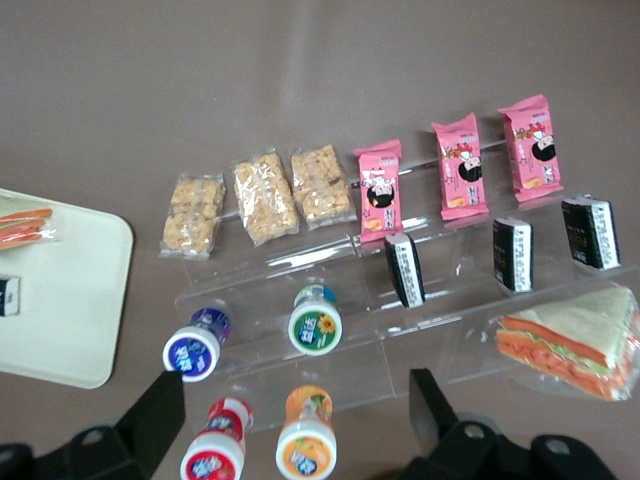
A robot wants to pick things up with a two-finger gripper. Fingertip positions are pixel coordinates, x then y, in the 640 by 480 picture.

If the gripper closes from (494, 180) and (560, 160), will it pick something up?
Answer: Yes

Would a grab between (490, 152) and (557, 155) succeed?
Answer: Yes

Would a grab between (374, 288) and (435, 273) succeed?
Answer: Yes

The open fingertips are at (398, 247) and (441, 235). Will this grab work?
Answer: No

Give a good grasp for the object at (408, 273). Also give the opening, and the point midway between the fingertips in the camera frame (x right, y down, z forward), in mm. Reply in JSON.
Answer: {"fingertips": [[381, 273], [424, 262]], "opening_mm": 51, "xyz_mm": [90, 31, 444]}

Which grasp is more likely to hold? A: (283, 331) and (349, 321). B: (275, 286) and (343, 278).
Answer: A

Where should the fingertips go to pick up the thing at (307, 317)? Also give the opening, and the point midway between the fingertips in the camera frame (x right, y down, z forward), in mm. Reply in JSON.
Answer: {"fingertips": [[281, 317], [350, 320]], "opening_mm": 77, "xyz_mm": [-10, 87, 428]}

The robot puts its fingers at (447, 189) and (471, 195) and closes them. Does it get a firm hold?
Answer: No

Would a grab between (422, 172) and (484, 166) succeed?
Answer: Yes

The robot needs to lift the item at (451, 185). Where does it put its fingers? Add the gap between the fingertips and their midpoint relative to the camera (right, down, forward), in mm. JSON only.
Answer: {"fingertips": [[423, 184], [486, 172]], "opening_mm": 85, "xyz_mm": [170, -81, 501]}

